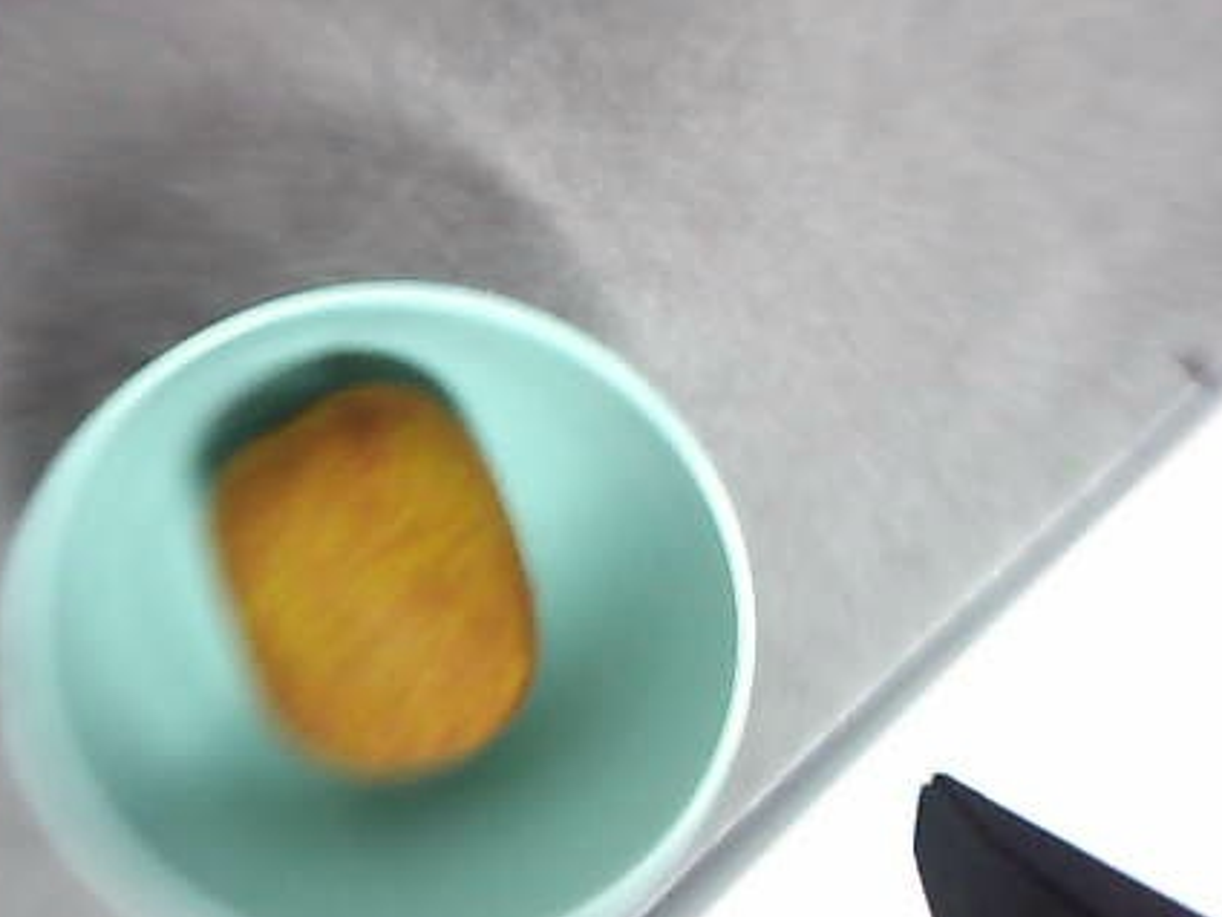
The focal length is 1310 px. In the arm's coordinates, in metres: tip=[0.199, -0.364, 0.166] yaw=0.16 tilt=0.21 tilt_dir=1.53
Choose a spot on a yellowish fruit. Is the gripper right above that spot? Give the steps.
Yellowish fruit: at (373, 578)
Spot straight below the gripper: (421, 584)
Gap right in the image ≈ -0.009 m
Gap up in the image ≈ 0.001 m
Image right, in the arm's axes = (cos(yaw), sin(yaw)) = (cos(0.16), sin(0.16)) = (0.987, 0.159)
Image up, in the arm's axes = (-sin(yaw), cos(yaw)) = (-0.159, 0.987)
Move = gap right × image right + gap up × image up = -0.009 × (0.987, 0.159) + 0.001 × (-0.159, 0.987) = (-0.009, 0.000) m
Target = tip + move = (0.199, -0.364) + (-0.009, 0.000) = (0.190, -0.364) m
Distance to move = √((-0.009)² + 0.000²) = 0.009 m
Lined up (within 0.02 m)? 0.009 < 0.02, so yes
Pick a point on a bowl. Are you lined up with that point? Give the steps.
Bowl: at (652, 759)
Spot straight below the gripper: (421, 584)
Gap right in the image ≈ 0.041 m
Gap up in the image ≈ -0.034 m
Image right, in the arm's axes = (cos(yaw), sin(yaw)) = (cos(0.16), sin(0.16)) = (0.987, 0.159)
Image up, in the arm's axes = (-sin(yaw), cos(yaw)) = (-0.159, 0.987)
Move = gap right × image right + gap up × image up = 0.041 × (0.987, 0.159) + (-0.034) × (-0.159, 0.987) = (0.046, -0.027) m
Target = tip + move = (0.199, -0.364) + (0.046, -0.027) = (0.245, -0.391) m
Distance to move = √(0.046² + (-0.027)²) = 0.053 m
Lined up (within 0.02 m)? 0.053 ≥ 0.02, so no
